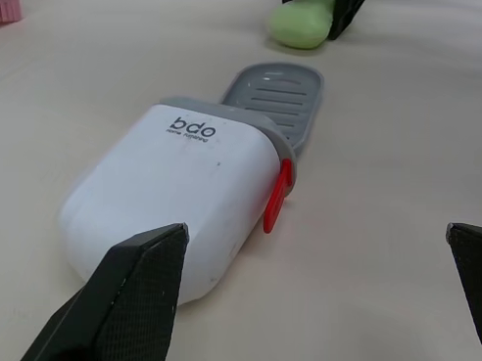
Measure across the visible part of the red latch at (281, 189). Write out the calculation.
Physical size ≈ 3.2 cm
Edge pixels: (267, 232), (291, 161)
Size in the image = √((291 - 267)² + (232 - 161)²) = 75 px
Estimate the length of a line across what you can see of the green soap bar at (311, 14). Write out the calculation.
Physical size ≈ 4.2 cm
Edge pixels: (276, 8), (332, 19)
Size in the image = √((332 - 276)² + (19 - 8)²) = 57 px
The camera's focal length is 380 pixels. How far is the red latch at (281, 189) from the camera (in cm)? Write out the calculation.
Depth = focal length × physical size / size in the image = 380 × 3.2 / 75 = 16.2 cm
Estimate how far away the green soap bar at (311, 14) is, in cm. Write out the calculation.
Depth = focal length × physical size / size in the image = 380 × 4.2 / 57 = 28.0 cm
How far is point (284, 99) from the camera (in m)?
0.233
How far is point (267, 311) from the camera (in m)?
0.144
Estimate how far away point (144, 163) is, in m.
0.141
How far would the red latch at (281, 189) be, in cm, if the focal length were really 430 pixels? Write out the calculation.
Depth = focal length × physical size / size in the image = 430 × 3.2 / 75 = 18.3 cm
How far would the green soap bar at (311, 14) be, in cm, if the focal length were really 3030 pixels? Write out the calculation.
Depth = focal length × physical size / size in the image = 3030 × 4.2 / 57 = 223.3 cm
